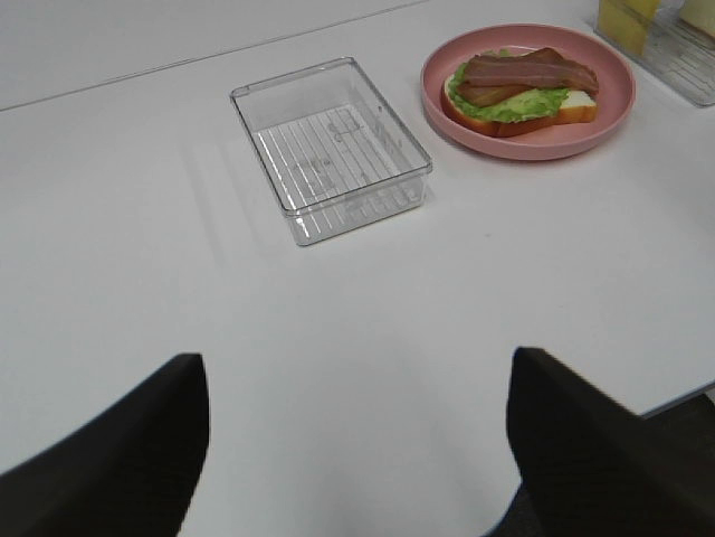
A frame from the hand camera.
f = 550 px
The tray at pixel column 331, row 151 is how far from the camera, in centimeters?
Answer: 55.2
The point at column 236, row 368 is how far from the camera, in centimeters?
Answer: 40.1
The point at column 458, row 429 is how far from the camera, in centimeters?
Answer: 36.3
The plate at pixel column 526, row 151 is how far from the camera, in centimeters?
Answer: 50.4
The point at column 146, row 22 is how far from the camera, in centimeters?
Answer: 74.3
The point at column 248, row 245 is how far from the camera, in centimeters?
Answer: 47.8
